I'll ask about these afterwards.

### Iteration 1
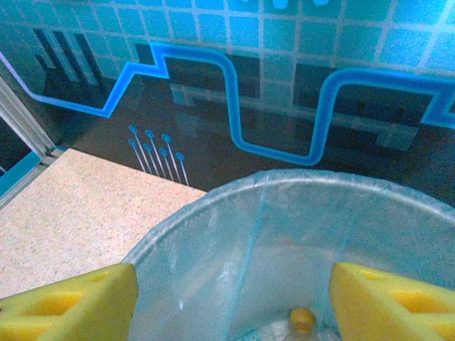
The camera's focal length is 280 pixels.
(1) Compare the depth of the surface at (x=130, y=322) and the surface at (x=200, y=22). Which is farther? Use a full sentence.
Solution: Between the surface at (x=130, y=322) and the surface at (x=200, y=22), the one lying at greater depth is the surface at (x=200, y=22).
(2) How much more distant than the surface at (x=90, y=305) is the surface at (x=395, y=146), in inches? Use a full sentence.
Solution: The surface at (x=395, y=146) sits deeper in the scene than the surface at (x=90, y=305), by 9.7 in.

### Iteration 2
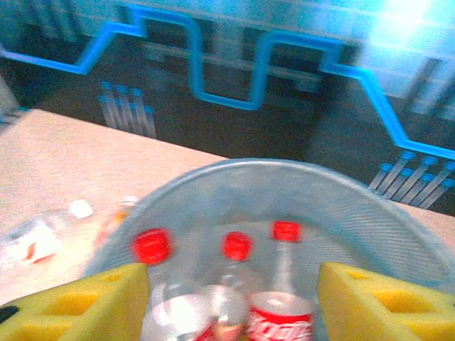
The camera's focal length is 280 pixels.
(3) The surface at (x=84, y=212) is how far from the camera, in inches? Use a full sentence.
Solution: As far as I can tell, the surface at (x=84, y=212) is 19.5 in from the camera.
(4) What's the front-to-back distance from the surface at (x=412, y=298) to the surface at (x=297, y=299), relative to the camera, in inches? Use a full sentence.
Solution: Relative to the surface at (x=412, y=298), the surface at (x=297, y=299) is further back by 8.0 in.

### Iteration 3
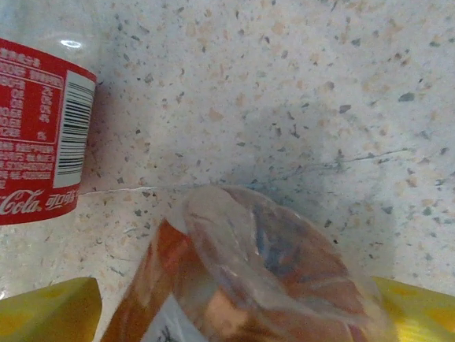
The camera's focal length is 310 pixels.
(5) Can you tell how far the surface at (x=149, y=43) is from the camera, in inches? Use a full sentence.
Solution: The range from the camera to the surface at (x=149, y=43) is 4.3 in.
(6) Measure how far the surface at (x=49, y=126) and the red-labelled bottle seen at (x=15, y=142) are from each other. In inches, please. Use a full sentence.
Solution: The actual distance between the surface at (x=49, y=126) and the red-labelled bottle seen at (x=15, y=142) is close to 0.4 in.
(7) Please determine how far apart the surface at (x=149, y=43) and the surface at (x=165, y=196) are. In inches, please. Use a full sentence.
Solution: The distance from the surface at (x=149, y=43) to the surface at (x=165, y=196) is 2.2 in.

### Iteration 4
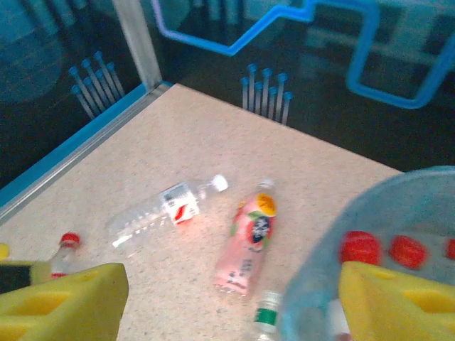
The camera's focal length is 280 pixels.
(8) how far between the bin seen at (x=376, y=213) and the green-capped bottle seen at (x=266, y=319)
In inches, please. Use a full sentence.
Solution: The vector from the bin seen at (x=376, y=213) to the green-capped bottle seen at (x=266, y=319) has a length of 9.1 in.
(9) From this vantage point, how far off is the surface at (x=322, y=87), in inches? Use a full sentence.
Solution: From the lens, the surface at (x=322, y=87) is about 21.3 in away.
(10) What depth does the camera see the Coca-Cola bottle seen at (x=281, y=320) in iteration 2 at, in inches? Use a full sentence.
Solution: The camera is separated from the Coca-Cola bottle seen at (x=281, y=320) in iteration 2 by 9.8 in.
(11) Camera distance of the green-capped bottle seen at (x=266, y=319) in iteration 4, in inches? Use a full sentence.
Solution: The distance from the camera to the green-capped bottle seen at (x=266, y=319) in iteration 4 comes out to 15.0 in.
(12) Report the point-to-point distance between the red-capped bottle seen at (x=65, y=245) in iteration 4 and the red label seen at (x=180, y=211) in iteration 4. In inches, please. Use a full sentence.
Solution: A straight line from the red-capped bottle seen at (x=65, y=245) in iteration 4 to the red label seen at (x=180, y=211) in iteration 4 would be 8.3 in long.
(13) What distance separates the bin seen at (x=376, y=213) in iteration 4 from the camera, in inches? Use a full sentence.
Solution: The camera depth at the bin seen at (x=376, y=213) in iteration 4 is 9.5 in.
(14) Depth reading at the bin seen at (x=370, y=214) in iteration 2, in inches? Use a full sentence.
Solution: The camera is separated from the bin seen at (x=370, y=214) in iteration 2 by 9.5 in.
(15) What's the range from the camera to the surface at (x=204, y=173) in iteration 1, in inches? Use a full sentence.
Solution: The estimated depth of the surface at (x=204, y=173) in iteration 1 from the camera is 20.2 in.
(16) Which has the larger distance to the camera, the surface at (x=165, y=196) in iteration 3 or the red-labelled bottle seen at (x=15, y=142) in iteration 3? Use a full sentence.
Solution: Of the pair the surface at (x=165, y=196) in iteration 3 and the red-labelled bottle seen at (x=15, y=142) in iteration 3, the one farther out is the surface at (x=165, y=196) in iteration 3.
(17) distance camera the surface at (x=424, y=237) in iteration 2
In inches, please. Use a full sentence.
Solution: The surface at (x=424, y=237) in iteration 2 lies at roughly 8.2 in from the camera.
